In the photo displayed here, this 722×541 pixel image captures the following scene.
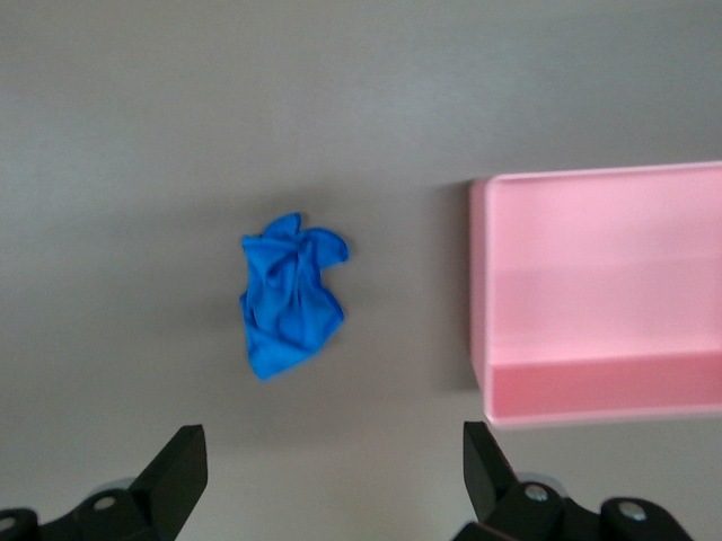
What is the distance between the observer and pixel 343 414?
53.6 centimetres

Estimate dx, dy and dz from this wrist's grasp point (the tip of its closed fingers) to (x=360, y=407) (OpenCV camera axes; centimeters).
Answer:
(0.7, 10.6, 36.9)

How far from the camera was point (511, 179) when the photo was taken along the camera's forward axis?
17.96 inches

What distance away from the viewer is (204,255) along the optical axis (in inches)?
19.02

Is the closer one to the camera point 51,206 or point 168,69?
point 168,69

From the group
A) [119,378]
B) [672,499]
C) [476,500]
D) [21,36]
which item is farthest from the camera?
[672,499]

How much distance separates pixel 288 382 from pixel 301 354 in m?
0.056

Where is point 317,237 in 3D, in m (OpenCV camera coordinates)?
(-0.049, -0.037, 0.468)

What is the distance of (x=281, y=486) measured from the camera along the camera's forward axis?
565mm

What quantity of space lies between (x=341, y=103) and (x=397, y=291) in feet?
0.683

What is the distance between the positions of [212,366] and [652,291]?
515 millimetres

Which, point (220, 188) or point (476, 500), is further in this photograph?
point (220, 188)

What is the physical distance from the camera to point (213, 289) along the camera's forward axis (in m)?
0.494

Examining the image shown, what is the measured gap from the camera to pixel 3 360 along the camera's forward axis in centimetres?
51.8

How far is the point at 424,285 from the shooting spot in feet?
1.606

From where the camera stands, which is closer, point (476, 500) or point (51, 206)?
point (476, 500)

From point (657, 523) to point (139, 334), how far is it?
20.84 inches

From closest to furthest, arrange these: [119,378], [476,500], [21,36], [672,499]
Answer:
1. [476,500]
2. [21,36]
3. [119,378]
4. [672,499]

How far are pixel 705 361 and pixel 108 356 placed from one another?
69.8 cm

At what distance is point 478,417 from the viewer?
1.754ft

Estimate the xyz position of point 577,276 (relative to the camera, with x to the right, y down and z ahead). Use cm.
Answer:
(23.7, 0.5, 48.3)

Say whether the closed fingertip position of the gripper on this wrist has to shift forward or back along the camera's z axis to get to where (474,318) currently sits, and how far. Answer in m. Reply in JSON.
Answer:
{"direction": "forward", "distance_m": 0.312}

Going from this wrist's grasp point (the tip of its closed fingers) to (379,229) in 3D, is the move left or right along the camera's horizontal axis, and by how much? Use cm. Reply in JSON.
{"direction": "right", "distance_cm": 2.8}

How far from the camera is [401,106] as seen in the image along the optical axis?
438mm

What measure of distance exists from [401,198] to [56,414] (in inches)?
19.62

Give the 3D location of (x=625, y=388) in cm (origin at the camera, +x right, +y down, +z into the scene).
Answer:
(28.0, 12.4, 46.2)

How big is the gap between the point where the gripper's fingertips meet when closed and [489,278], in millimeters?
273
